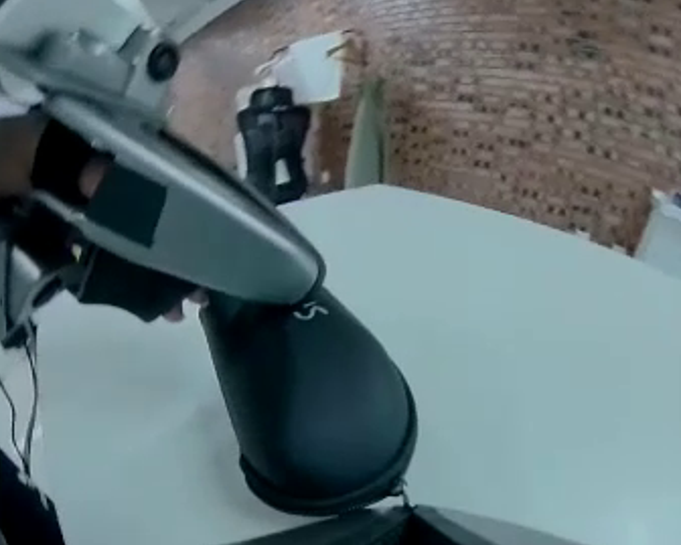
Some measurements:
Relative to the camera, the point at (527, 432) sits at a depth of 12.3 cm.
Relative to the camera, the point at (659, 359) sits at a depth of 15.5 cm.
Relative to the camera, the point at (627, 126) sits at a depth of 120.2 cm.
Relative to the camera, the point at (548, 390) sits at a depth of 14.7 cm.
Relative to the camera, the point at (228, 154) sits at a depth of 413.3 cm.
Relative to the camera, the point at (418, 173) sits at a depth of 227.8 cm.
